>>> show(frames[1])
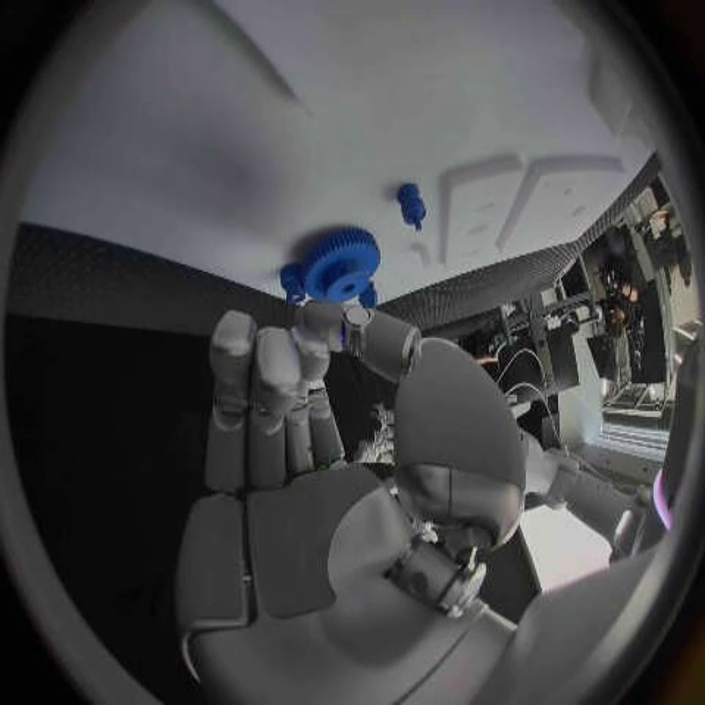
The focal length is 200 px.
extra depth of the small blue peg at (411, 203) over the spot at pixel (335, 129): 3.2 centimeters
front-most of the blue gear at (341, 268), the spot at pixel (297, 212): The spot at pixel (297, 212)
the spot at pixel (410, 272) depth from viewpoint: 20.2 centimeters
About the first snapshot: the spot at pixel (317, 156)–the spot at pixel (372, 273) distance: 8.8 centimeters
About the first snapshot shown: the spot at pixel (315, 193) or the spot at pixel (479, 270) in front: The spot at pixel (315, 193)
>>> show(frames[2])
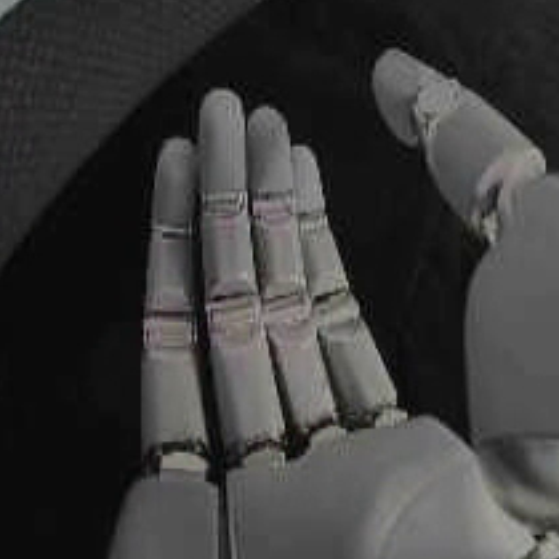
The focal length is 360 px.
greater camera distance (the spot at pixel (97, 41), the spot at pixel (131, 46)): The spot at pixel (131, 46)
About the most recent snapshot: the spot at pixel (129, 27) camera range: 22.7 centimeters
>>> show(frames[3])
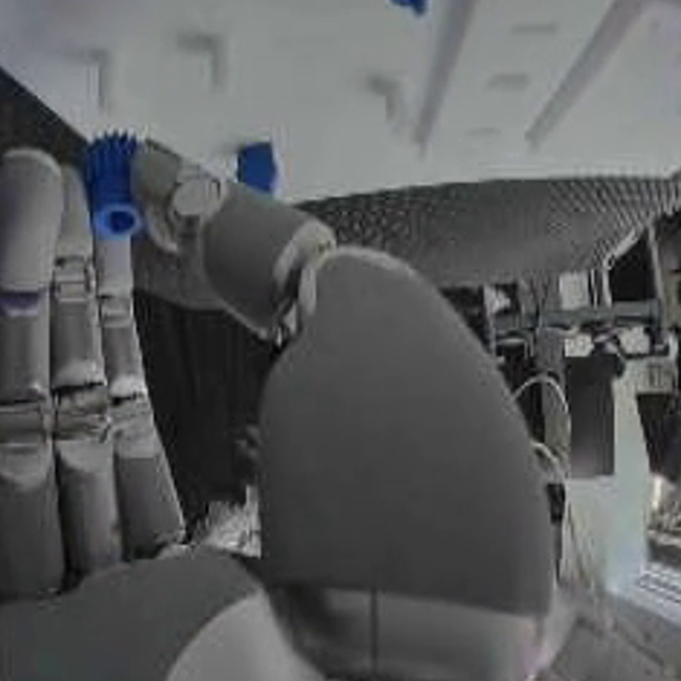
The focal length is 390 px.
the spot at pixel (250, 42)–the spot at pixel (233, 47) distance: 0.7 centimeters
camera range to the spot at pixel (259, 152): 18.1 centimeters
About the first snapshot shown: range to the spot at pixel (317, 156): 7.1 centimeters
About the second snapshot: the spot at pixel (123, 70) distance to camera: 25.2 centimeters
